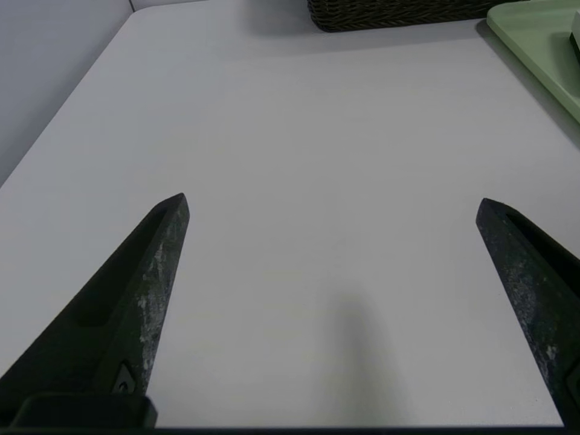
Say which is more distant from the camera: point 388,32 or point 7,244.
=> Point 388,32.
What's the camera depth reading for point 412,157 (centimeters)?
=> About 26.4 centimeters.
I need the actual distance from point 388,32 to point 232,214, not the on-screen one. I need it in centimeters.
=> About 29.1 centimeters.
how far away is point 232,214 from the camera in this shot
I need it in centimeters.
=> About 24.5 centimeters.
From where this photo was taken, how far away is point 207,362 (centimeters)?
=> About 18.0 centimeters.
I'd like the distance from the camera to point 466,402. I need it in centimeters.
=> About 15.5 centimeters.
